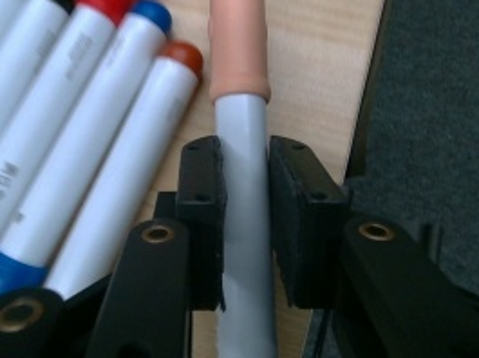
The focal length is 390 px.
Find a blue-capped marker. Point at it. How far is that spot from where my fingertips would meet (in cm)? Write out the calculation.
Where the fingertips would meet: at (240, 163), depth ~ 11.2 cm
Blue-capped marker: at (17, 263), depth ~ 10.8 cm
Ahead = object depth - fingertip depth = 10.8 - 11.2 = -0.4 cm
Right of the fingertips ~ -6.2 cm
Down from the fingertips ~ 2.7 cm
Straight-line distance = sqrt(ahead**2 + right**2 + down**2) = sqrt((-0.4)**2 + (-6.2)**2 + 2.7**2) = 6.8 cm
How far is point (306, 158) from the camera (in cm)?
8.4
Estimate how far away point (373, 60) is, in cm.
13.8
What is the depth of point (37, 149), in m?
0.119
